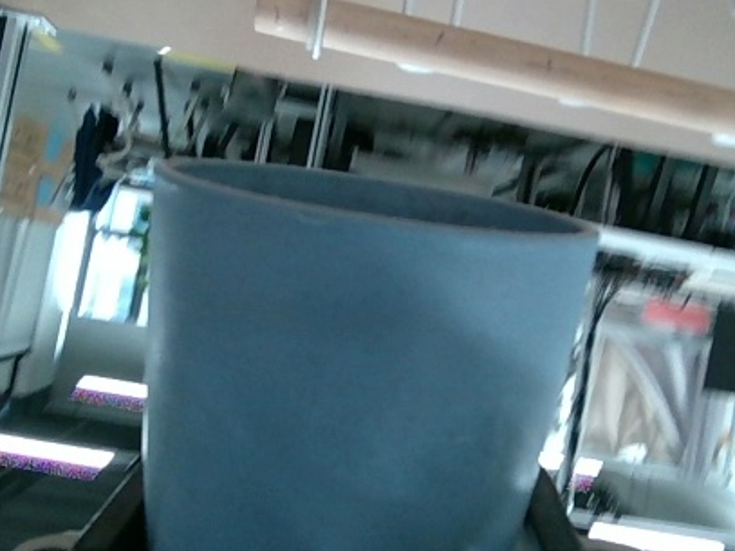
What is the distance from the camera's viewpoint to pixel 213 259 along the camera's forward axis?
0.322 ft

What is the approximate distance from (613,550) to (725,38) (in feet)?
1.774

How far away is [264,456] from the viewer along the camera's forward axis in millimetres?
103

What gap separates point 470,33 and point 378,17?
0.087ft

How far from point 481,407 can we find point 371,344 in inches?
0.82

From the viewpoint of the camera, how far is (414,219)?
159 mm

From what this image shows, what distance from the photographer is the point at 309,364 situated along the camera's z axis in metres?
0.097

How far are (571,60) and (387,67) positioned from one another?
0.597 m

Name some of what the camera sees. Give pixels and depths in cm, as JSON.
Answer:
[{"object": "cup", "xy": [360, 421], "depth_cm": 9.9}]

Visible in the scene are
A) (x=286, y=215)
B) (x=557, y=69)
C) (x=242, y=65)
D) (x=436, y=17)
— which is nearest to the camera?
(x=286, y=215)

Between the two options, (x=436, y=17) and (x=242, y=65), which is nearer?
(x=436, y=17)

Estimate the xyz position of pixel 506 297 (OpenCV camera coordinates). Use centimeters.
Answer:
(2.0, 0.3, 9.9)

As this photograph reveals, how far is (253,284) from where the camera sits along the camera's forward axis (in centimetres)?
9.6

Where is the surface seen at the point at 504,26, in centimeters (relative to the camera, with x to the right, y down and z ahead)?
(11.9, -21.7, 59.7)

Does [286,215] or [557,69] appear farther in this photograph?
[557,69]

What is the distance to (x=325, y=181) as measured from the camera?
0.152m

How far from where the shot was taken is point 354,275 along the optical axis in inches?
3.64

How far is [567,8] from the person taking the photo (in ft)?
1.766
